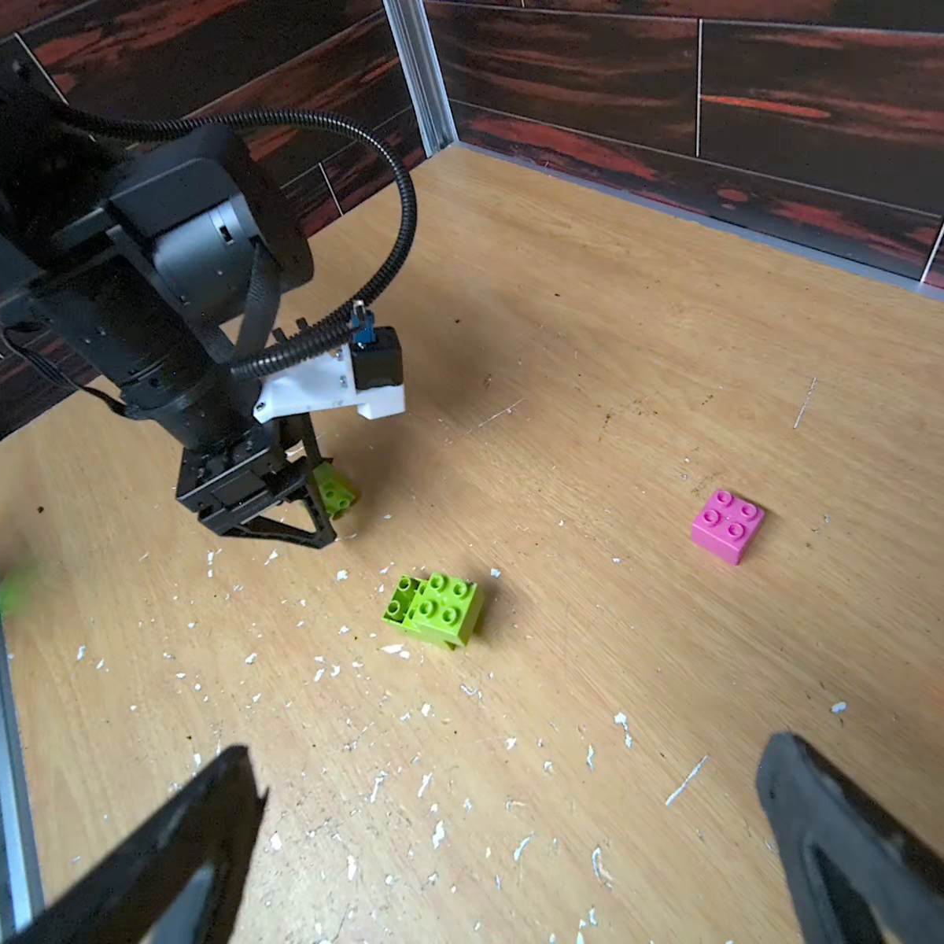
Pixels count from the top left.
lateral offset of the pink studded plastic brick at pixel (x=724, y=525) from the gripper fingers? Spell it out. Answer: Right fourteen centimetres
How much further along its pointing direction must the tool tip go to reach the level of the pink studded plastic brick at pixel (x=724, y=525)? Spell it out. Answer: Twenty-one centimetres
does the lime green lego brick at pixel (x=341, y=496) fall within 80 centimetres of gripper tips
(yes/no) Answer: Yes
